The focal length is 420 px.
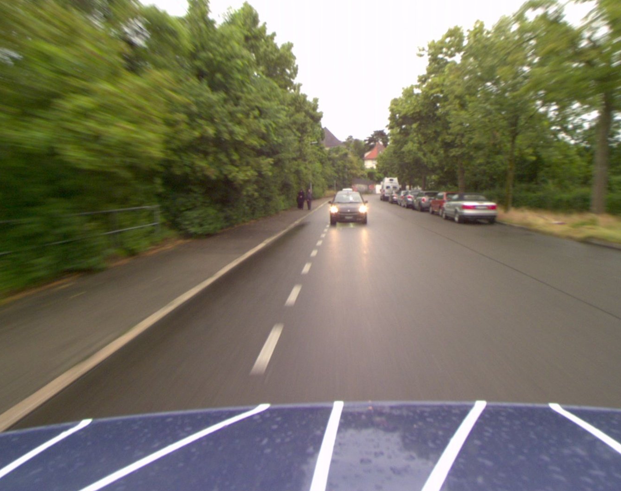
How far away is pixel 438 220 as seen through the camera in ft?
69.0

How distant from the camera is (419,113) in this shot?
26212 millimetres

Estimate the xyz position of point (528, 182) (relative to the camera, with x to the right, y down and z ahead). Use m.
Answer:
(15.60, -4.47, 28.66)

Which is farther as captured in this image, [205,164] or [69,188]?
[205,164]

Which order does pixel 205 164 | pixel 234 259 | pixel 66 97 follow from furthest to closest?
pixel 205 164 > pixel 234 259 > pixel 66 97

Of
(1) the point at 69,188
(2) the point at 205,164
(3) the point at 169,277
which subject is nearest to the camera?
(1) the point at 69,188

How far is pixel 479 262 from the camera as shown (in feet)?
29.0

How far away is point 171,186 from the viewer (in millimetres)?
12060

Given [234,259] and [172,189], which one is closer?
[234,259]

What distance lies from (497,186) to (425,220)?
13638mm

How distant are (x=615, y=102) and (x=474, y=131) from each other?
1097 centimetres

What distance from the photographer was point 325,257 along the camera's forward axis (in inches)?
402

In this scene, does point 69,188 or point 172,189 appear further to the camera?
point 172,189

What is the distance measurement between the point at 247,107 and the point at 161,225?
4411 millimetres

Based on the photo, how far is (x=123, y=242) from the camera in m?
9.53

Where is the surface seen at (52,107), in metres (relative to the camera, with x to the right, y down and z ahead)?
(-3.82, -2.08, 6.36)

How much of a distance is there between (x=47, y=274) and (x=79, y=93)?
298 centimetres

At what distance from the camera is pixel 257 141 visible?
12635 millimetres

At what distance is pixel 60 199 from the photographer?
7.11 metres

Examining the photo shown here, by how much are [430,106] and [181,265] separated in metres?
23.2

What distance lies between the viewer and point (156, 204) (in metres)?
11.9

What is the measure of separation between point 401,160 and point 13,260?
42.9 metres

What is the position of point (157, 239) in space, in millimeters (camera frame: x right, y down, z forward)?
(-3864, -213, 11147)
